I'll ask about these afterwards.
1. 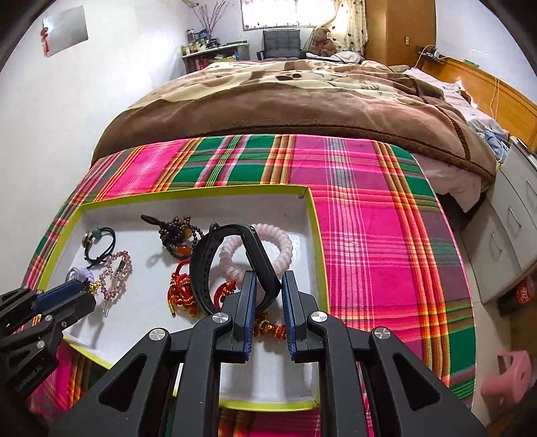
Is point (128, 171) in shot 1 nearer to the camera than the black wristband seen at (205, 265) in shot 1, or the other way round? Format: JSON {"answer": "black wristband seen at (205, 265) in shot 1"}
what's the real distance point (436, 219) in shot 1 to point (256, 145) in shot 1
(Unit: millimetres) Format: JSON {"answer_mm": 242}
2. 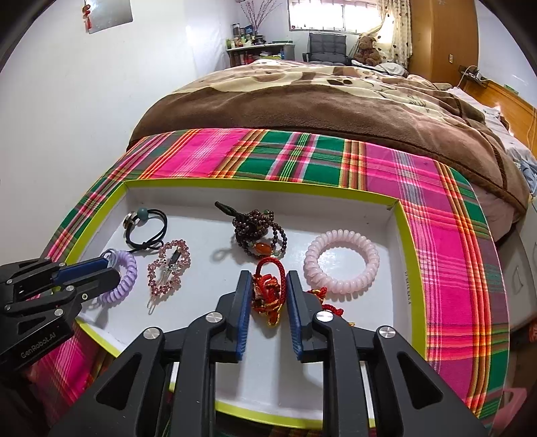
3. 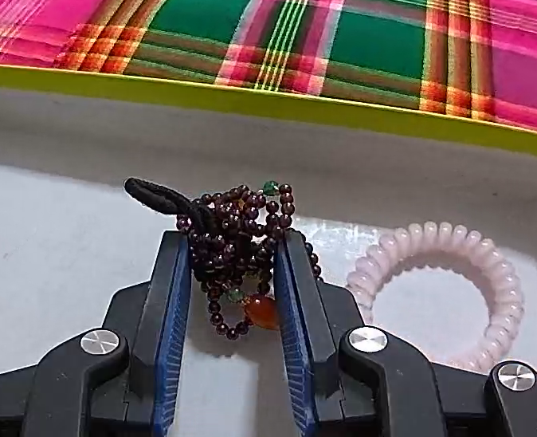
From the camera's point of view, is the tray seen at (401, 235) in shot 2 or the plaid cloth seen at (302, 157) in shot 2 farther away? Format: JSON {"answer": "plaid cloth"}
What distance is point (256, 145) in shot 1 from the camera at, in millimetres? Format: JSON {"answer_mm": 266}
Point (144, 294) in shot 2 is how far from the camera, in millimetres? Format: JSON {"answer_mm": 137}
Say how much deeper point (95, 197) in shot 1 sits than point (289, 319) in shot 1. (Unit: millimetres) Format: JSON {"answer_mm": 164}
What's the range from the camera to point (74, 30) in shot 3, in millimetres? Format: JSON {"answer_mm": 189}
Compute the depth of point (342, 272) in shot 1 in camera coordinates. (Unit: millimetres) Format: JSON {"answer_mm": 144}
